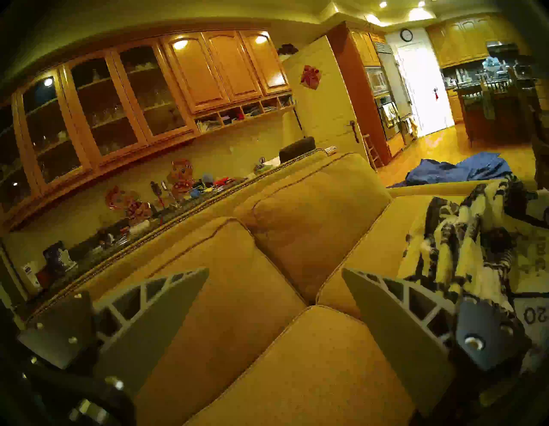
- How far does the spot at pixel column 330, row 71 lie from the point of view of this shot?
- 2.35 m.
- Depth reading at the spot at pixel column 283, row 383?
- 0.32 m.
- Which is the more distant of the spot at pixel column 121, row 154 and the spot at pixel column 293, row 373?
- The spot at pixel column 121, row 154.
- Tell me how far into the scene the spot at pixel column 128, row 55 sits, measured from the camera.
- 1.39 m.
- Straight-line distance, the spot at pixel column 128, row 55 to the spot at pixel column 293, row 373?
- 2.26 m.
